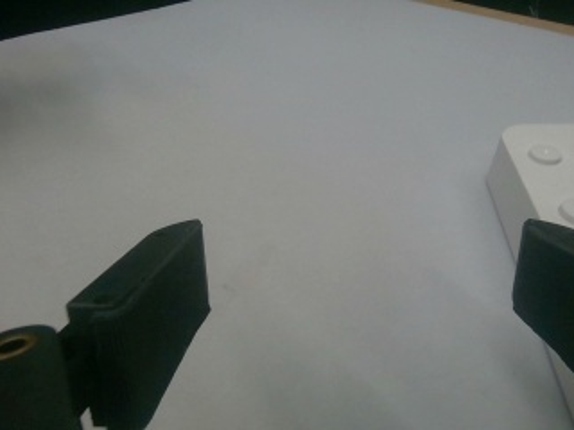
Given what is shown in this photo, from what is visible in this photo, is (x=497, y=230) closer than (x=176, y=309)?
No

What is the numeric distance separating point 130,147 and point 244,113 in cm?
8.6

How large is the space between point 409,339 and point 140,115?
26.3 cm

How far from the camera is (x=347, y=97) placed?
0.31 meters

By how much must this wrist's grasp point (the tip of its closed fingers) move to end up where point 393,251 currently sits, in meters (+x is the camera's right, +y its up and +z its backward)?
(0.033, -0.011, -0.072)

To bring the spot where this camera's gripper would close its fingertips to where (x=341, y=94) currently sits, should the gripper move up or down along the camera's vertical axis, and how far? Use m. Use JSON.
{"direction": "up", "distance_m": 0.105}

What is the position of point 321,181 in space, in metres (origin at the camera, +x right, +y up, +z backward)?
(0.021, 0.020, -0.230)

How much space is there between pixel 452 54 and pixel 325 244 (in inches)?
10.90

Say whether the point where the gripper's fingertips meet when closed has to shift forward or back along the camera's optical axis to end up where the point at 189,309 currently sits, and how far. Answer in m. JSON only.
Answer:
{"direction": "back", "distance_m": 0.026}

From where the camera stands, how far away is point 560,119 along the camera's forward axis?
26.0 centimetres

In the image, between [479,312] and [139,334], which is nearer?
[139,334]

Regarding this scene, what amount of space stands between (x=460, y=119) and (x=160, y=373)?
26.6 centimetres

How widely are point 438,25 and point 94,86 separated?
36.6 cm

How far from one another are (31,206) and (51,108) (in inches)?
5.45

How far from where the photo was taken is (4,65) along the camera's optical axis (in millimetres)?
423

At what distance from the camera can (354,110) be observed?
29.3 cm

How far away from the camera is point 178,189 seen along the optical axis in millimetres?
237

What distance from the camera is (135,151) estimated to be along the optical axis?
274mm

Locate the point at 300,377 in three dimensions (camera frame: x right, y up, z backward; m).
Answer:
(0.005, -0.060, -0.143)

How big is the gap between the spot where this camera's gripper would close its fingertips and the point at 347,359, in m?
0.06

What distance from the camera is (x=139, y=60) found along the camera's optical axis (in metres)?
0.41

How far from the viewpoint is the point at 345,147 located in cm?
25.5

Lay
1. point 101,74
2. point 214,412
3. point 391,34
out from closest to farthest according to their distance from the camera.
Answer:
point 214,412, point 101,74, point 391,34

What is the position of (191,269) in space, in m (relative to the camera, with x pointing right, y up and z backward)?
(-0.021, -0.012, -0.087)

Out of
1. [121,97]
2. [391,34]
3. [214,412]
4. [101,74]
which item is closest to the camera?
[214,412]

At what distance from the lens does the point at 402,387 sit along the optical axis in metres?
0.14

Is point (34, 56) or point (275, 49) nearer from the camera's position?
point (275, 49)
